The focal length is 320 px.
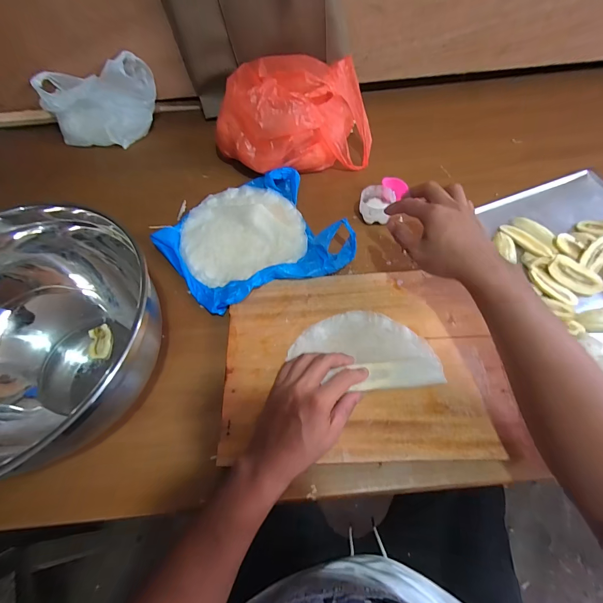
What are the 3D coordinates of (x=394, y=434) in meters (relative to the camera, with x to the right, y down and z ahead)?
(0.109, 0.156, 0.373)

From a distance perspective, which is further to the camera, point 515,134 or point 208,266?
point 515,134

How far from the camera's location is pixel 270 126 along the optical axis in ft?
1.649

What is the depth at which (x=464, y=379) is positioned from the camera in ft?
1.305

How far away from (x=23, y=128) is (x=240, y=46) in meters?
0.575

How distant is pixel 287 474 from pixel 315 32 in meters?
0.705

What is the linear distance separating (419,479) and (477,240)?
0.282 meters

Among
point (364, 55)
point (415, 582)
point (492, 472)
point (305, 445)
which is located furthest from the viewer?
point (364, 55)

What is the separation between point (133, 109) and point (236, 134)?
0.937ft

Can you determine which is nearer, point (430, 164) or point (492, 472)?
point (492, 472)

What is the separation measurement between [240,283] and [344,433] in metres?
0.245

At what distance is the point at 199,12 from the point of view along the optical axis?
0.556 meters

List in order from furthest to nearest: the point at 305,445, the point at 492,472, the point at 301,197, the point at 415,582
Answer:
the point at 301,197 → the point at 415,582 → the point at 492,472 → the point at 305,445

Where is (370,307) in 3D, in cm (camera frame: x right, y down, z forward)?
(9.8, 0.9, 45.4)

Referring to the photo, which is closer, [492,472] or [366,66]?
[492,472]

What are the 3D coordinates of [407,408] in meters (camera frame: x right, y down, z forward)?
(0.130, 0.132, 0.388)

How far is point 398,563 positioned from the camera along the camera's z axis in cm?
44.7

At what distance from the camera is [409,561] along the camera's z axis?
454 millimetres

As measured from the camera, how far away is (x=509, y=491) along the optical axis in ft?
3.150

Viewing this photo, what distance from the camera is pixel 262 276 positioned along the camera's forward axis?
1.499ft

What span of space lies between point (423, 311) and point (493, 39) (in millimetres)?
630

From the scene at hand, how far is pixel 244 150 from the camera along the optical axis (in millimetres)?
561

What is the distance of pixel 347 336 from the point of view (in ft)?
1.406
